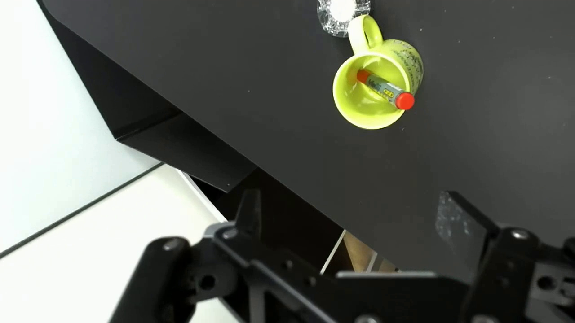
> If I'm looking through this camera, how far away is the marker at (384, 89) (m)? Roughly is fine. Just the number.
0.36
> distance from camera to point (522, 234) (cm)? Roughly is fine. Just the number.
11
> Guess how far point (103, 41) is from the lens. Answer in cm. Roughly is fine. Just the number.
69
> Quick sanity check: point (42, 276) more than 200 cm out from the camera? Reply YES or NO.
NO
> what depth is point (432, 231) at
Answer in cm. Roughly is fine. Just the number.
52
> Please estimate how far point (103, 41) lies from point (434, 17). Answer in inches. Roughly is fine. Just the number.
25
